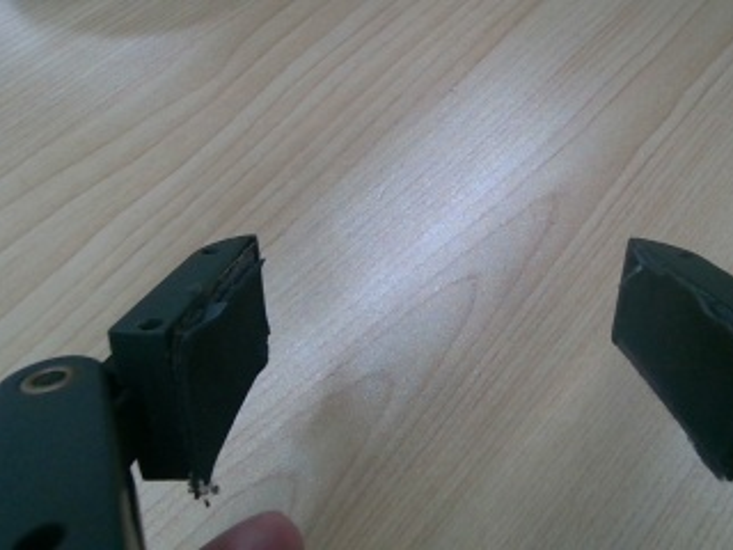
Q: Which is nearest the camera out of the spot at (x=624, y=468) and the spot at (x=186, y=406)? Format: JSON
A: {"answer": "spot at (x=186, y=406)"}
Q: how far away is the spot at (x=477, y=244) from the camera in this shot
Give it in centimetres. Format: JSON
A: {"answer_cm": 15.7}
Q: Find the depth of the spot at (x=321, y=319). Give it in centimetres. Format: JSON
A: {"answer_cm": 15.2}
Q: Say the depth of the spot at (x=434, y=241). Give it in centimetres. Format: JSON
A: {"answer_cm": 15.8}
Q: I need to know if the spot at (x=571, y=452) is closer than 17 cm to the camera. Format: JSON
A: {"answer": true}
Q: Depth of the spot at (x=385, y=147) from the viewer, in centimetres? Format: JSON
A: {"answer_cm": 17.3}
